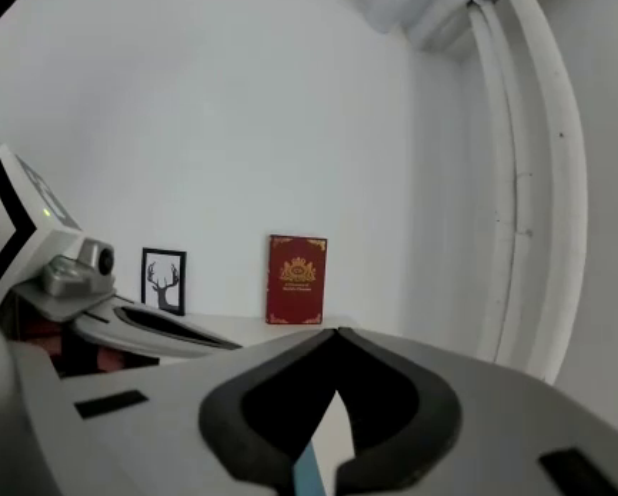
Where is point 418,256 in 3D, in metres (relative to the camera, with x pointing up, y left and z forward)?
(-0.038, -0.408, 0.742)

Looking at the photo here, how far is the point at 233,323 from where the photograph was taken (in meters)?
0.63

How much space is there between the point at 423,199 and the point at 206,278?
80.2 cm

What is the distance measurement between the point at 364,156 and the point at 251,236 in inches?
18.23

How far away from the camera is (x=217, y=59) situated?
23.46 inches

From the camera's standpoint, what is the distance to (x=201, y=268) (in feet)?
2.16

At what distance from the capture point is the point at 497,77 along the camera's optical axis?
0.39m

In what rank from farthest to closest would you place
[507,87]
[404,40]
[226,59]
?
[404,40] > [226,59] > [507,87]

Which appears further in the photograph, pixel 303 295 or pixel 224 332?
pixel 303 295

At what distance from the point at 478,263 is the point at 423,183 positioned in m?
0.39

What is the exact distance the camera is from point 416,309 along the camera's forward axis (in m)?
0.76

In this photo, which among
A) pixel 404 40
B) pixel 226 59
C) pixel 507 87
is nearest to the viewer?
pixel 507 87

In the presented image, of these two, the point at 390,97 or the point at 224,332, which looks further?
the point at 390,97

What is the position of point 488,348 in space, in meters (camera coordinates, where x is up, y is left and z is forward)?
(-0.306, -0.505, 0.474)

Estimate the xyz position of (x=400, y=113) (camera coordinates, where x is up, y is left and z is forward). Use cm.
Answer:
(51.8, -34.3, 69.0)

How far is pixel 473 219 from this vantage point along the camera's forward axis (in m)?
0.74

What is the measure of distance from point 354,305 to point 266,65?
0.91m

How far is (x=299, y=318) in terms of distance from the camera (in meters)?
0.66

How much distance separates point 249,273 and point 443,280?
72.6 centimetres

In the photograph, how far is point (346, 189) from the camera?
69.1cm

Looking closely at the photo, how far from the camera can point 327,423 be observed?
28.9 centimetres

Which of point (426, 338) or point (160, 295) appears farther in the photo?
point (426, 338)

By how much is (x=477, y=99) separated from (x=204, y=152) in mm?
1100
